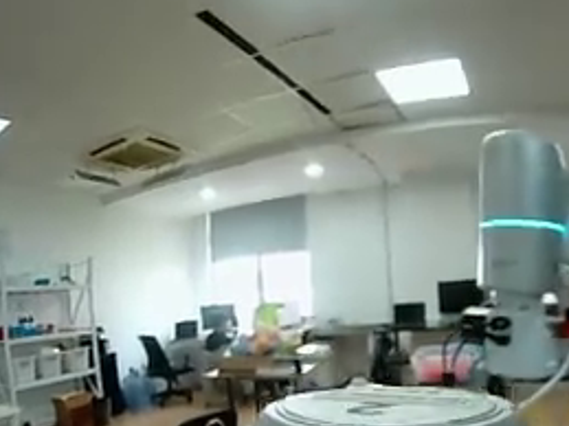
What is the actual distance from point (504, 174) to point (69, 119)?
143.93 inches

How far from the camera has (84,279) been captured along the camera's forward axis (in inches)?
201.01

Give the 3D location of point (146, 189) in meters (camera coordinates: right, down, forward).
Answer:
(-1.589, -0.323, 5.200)

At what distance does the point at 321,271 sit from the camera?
216.04 inches

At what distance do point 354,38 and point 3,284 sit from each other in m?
3.617

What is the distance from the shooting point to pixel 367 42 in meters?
2.804

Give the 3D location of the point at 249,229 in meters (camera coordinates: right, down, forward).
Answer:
(-0.446, 0.198, 5.935)

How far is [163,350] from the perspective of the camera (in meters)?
5.374

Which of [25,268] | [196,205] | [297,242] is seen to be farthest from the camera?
[196,205]

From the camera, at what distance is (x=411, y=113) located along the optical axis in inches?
152.88

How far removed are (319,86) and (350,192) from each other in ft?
7.502

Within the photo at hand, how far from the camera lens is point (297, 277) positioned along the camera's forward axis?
5.575m

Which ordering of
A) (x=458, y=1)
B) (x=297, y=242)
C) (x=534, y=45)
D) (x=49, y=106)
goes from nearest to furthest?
(x=458, y=1) → (x=534, y=45) → (x=49, y=106) → (x=297, y=242)

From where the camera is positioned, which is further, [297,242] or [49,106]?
[297,242]

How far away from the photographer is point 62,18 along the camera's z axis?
2215 mm

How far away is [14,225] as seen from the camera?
4.447 meters

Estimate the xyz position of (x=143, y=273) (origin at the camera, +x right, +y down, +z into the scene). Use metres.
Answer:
(-1.847, 0.691, 5.864)

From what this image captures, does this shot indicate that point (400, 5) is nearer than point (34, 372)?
Yes

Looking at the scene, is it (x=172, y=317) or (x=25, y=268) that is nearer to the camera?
(x=25, y=268)

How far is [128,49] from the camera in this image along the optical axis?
2.667m

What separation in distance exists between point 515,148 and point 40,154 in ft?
14.445

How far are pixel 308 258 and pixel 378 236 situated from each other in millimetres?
886

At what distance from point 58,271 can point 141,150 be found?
5.686ft
